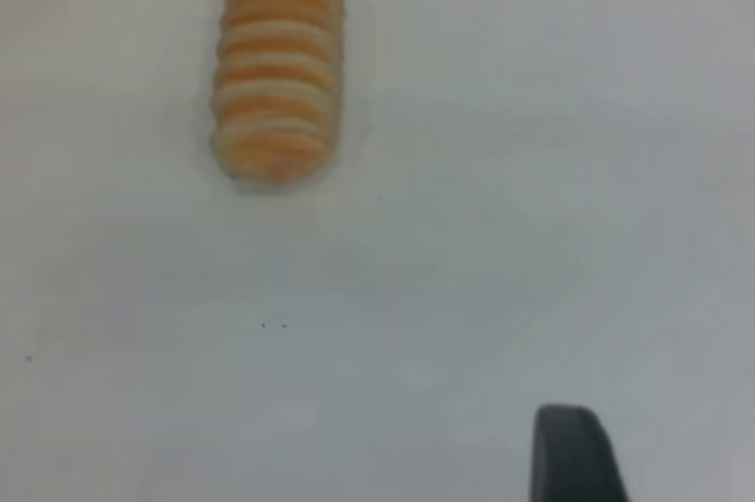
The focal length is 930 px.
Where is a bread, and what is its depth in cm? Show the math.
Position in the image: (277, 58)
Endpoints: (216, 54), (344, 62)
Span in pixels = sqrt((344 - 216)^2 + (62 - 54)^2) = 128 px
True span: about 6.5 cm
Depth = focal length * true span / span in pixels = 930 * 6.5 / 128 = 47.2 cm
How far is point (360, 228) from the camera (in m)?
0.469
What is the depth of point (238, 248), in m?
0.462
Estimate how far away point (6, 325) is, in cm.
44.0
